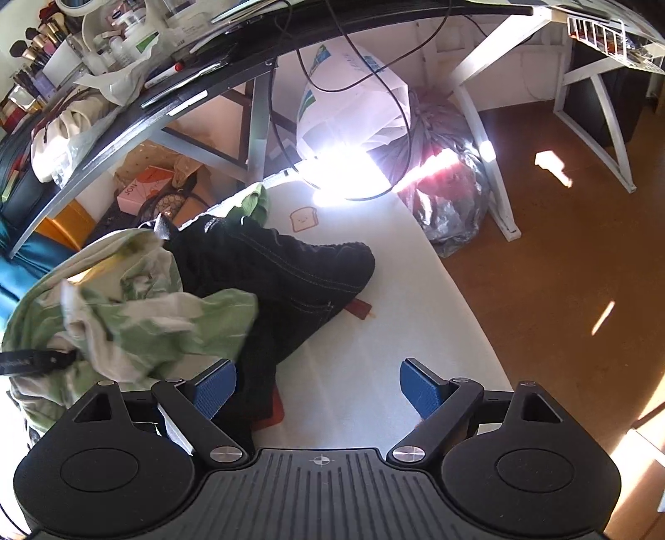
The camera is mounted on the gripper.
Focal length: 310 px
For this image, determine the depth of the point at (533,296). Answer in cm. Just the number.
74.2
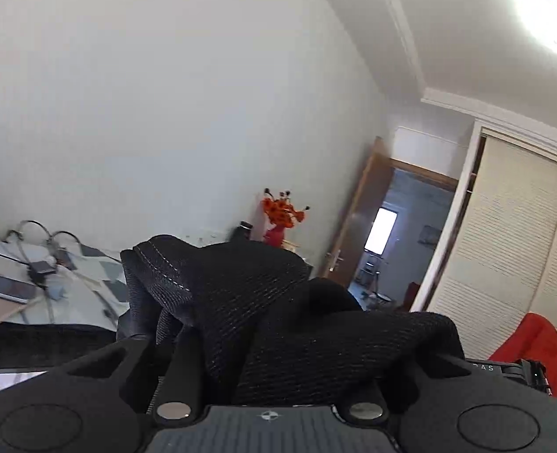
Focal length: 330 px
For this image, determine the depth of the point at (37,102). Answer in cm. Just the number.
74.0
